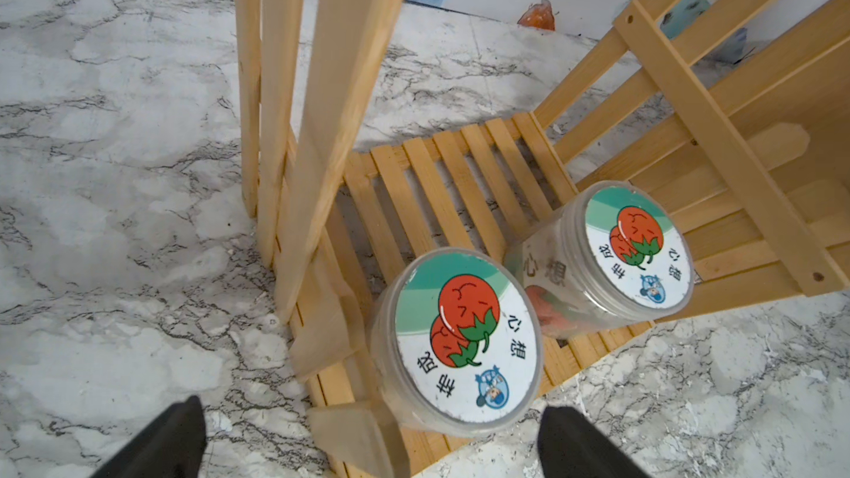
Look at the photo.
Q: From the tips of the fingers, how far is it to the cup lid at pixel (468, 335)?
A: 0.092 metres.
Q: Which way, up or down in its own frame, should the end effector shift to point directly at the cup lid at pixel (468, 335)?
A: Down.
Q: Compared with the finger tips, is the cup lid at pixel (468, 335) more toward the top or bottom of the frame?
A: Top.
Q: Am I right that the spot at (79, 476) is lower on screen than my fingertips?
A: Yes.
